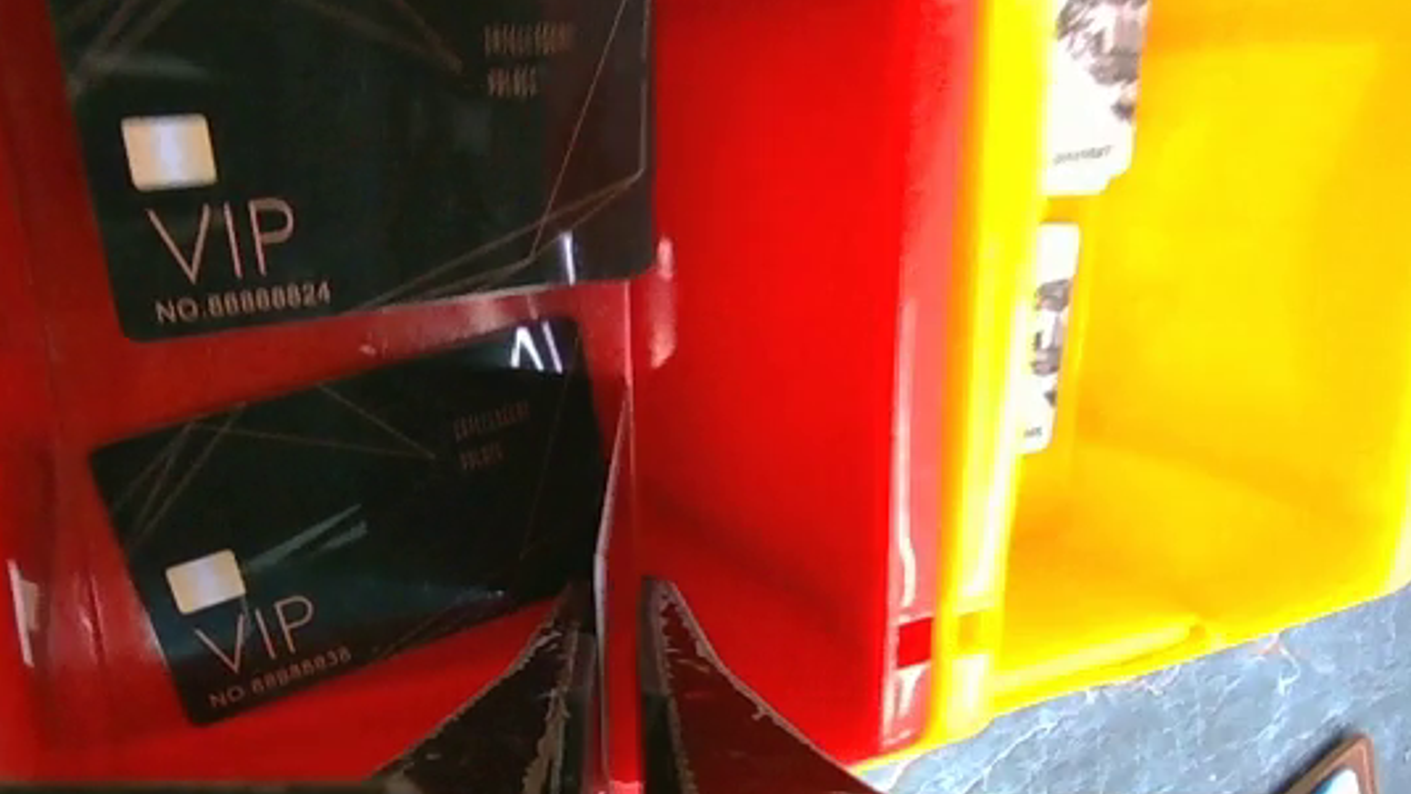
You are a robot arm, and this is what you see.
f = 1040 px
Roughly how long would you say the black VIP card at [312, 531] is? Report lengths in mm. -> 84
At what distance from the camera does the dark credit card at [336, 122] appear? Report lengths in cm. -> 15.2
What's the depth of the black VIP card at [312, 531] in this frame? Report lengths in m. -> 0.179
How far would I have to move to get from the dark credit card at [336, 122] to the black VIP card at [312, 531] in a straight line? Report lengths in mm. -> 69
